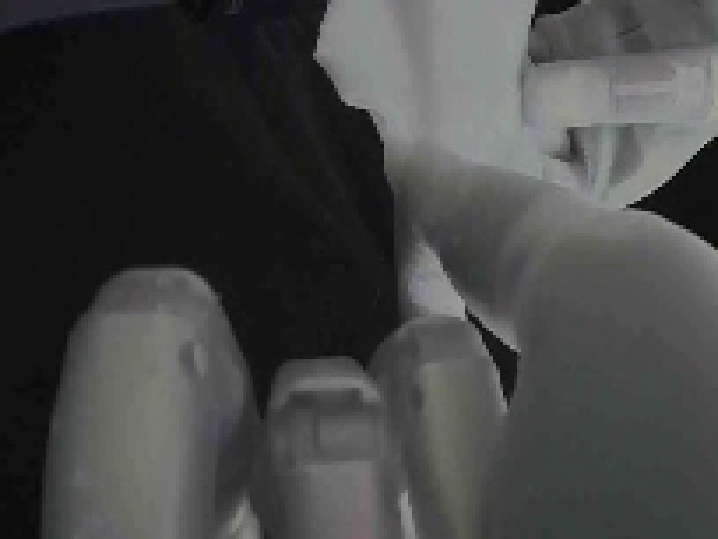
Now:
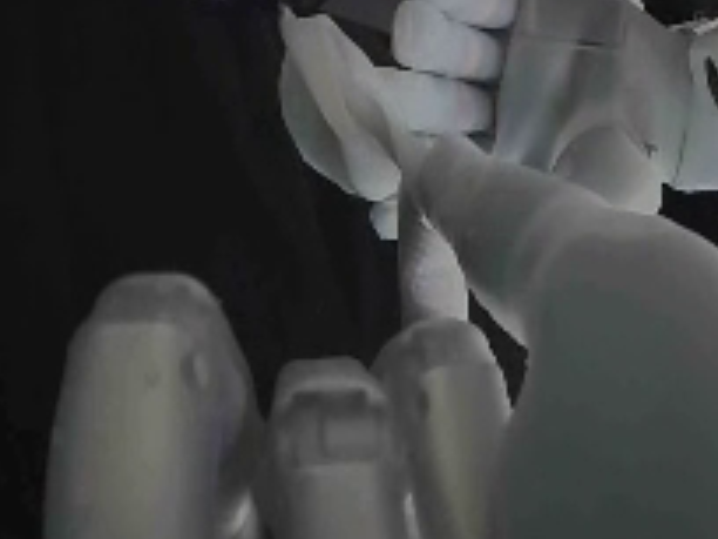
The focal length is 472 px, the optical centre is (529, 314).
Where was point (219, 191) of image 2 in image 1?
[258, 210]
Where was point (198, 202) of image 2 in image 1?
[241, 226]
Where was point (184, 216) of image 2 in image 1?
[230, 243]
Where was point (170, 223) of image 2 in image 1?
[218, 254]
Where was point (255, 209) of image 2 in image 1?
[295, 217]
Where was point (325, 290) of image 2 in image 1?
[377, 275]
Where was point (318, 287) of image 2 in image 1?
[370, 273]
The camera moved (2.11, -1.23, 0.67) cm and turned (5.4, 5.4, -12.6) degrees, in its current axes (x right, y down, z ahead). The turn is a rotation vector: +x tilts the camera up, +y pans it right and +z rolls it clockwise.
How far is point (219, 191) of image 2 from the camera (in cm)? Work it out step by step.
In image 1: (258, 210)
Lens distortion: too large to triangulate
Depth by eye ≈ 54.7 cm
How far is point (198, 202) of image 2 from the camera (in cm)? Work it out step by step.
In image 1: (241, 226)
Lens distortion: too large to triangulate
Depth by eye ≈ 51.1 cm
